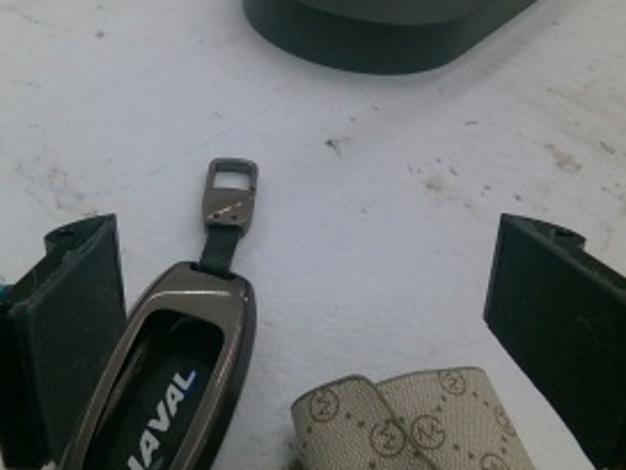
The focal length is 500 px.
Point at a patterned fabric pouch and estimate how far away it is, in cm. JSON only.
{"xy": [416, 445], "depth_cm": 12.0}
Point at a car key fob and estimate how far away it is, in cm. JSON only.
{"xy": [159, 404], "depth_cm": 14.2}
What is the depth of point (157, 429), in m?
0.138
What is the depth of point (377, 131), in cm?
24.9
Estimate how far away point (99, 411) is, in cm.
13.8
